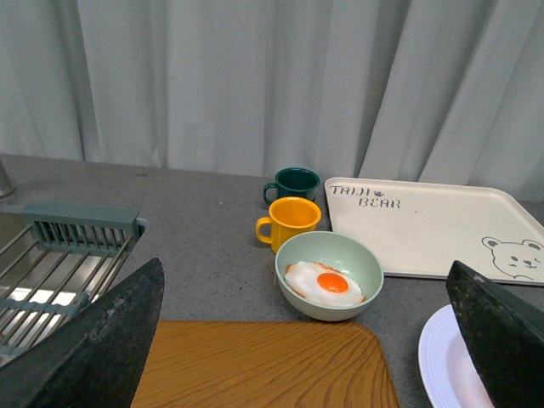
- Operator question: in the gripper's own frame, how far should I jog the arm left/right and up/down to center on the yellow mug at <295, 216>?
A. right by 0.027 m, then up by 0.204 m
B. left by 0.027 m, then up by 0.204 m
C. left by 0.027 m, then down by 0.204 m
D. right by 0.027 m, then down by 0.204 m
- D
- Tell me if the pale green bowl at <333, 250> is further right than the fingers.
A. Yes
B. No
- A
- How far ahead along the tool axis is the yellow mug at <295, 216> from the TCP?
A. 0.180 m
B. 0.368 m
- B
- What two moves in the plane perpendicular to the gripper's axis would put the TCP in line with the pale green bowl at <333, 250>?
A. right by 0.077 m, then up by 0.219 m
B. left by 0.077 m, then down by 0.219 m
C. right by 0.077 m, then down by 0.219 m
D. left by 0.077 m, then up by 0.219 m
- C
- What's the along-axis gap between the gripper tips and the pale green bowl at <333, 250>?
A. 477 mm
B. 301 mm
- B
